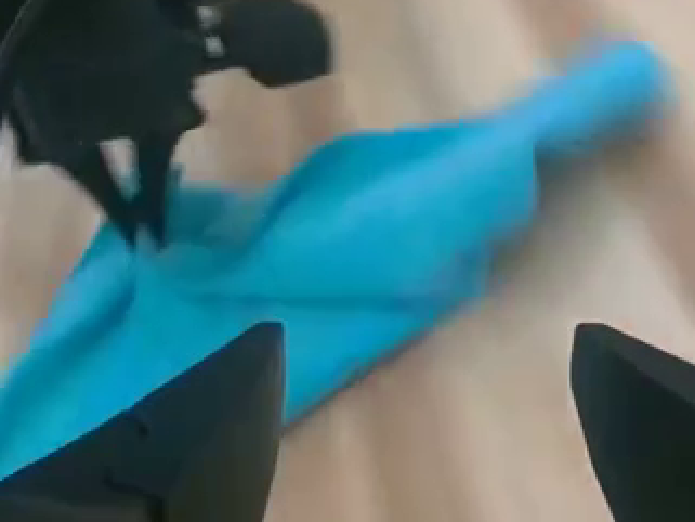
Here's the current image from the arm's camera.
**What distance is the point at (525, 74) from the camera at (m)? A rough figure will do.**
0.33 m, roughly.

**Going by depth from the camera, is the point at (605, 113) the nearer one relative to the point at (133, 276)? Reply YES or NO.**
YES

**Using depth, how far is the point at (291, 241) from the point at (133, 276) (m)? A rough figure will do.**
roughly 0.09 m

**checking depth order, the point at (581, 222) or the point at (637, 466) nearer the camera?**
The point at (637, 466) is closest.

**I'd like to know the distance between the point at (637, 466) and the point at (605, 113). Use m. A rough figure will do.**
Estimated: 0.21 m.

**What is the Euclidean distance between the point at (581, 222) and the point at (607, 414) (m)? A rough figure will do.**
Somewhere around 0.20 m.

